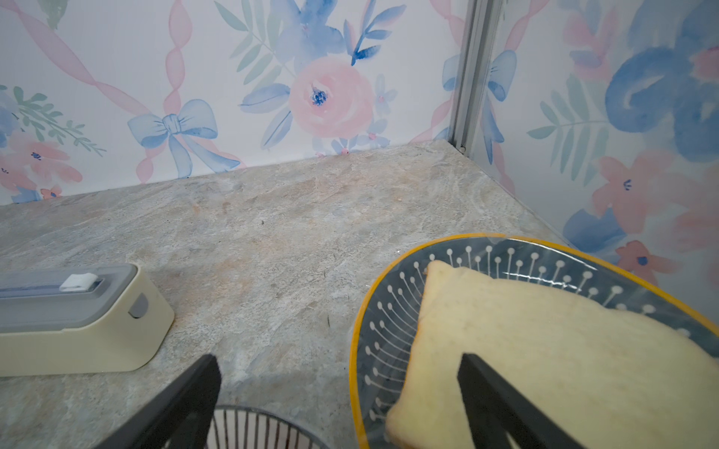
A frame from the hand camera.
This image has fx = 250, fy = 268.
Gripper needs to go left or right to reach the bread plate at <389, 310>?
Right
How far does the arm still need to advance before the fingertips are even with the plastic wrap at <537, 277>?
About 9.8cm
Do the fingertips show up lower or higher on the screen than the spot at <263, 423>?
Higher
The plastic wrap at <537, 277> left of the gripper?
No
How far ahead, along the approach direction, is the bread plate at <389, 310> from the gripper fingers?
About 7.6cm
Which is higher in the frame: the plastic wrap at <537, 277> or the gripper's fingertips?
The plastic wrap at <537, 277>
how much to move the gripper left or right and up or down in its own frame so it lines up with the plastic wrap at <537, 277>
15.1cm to the right, then 3.6cm down
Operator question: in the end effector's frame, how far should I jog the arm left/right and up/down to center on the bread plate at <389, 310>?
3.1cm to the right, then 4.6cm down
